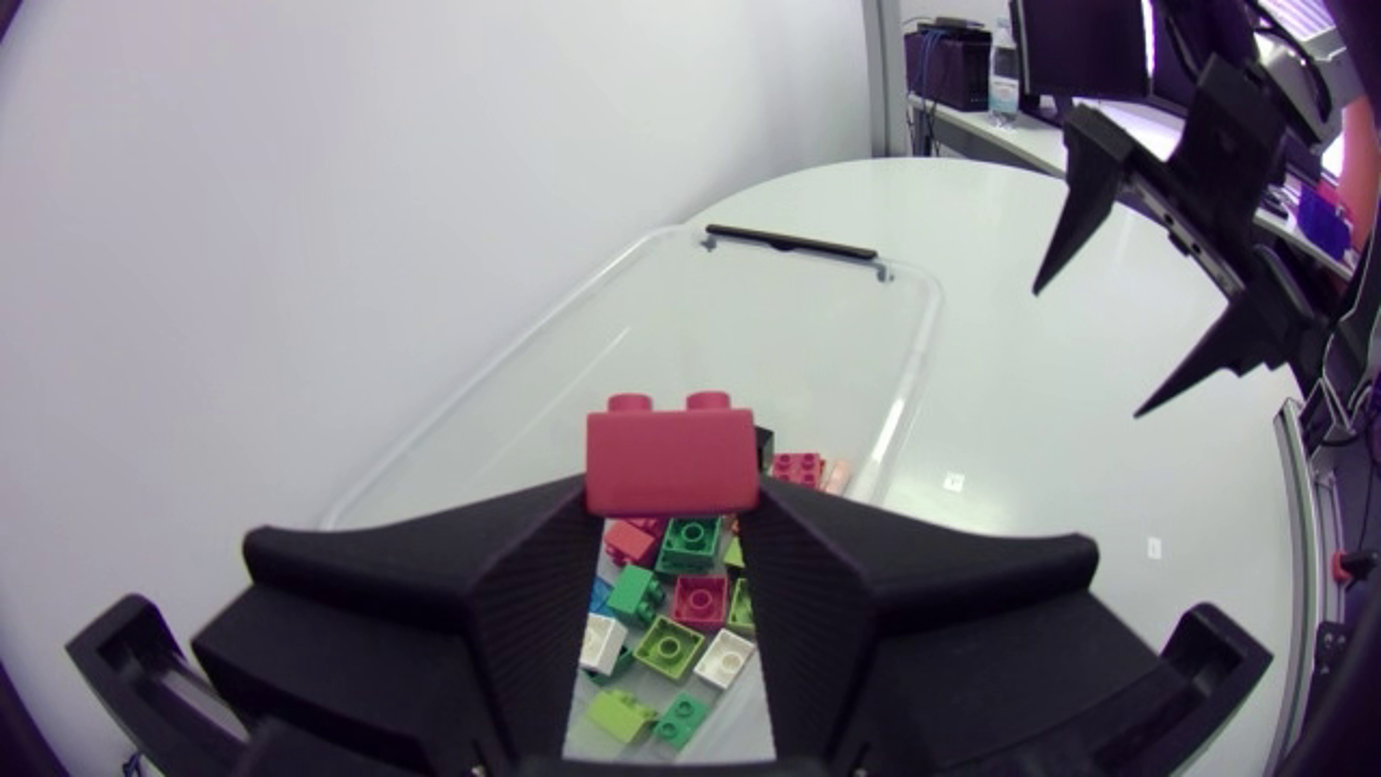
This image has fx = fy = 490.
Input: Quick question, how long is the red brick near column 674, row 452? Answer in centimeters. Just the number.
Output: 3.1
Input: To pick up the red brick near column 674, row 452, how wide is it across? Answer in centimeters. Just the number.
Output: 1.9
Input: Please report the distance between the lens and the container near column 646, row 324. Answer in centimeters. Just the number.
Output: 30.8
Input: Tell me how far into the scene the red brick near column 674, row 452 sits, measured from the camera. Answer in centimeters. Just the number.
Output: 8.5
